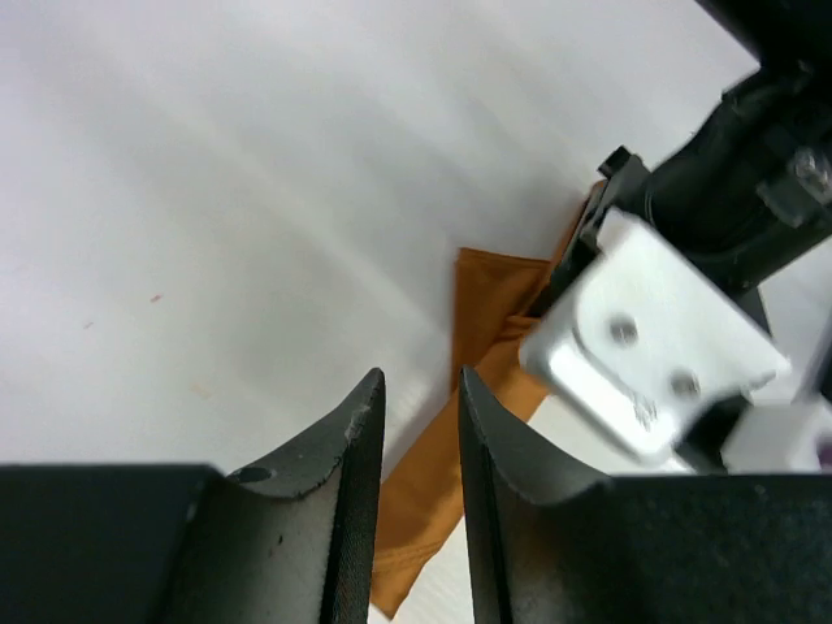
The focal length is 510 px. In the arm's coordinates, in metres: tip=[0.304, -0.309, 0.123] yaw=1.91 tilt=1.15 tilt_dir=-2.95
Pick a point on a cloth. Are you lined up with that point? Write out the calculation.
Cloth: pixel (420, 501)
Going straight down, the gripper lands at: (347, 403)
Error right in the picture ~ 0.036 m
Error up in the picture ~ -0.046 m
Picture right, in the arm's axes = (cos(yaw), sin(yaw)) = (cos(1.91), sin(1.91)) = (-0.333, 0.943)
Picture up, in the arm's axes = (-sin(yaw), cos(yaw)) = (-0.943, -0.333)
Move = error right * picture right + error up * picture up = 0.036 * (-0.333, 0.943) + (-0.046) * (-0.943, -0.333) = (0.031, 0.049) m
Target = tip + move = (0.304, -0.309) + (0.031, 0.049) = (0.335, -0.260) m
Length of the move = sqrt(0.031**2 + 0.049**2) = 0.058 m
Lined up (within 0.02 m)? 0.058 >= 0.02, so no
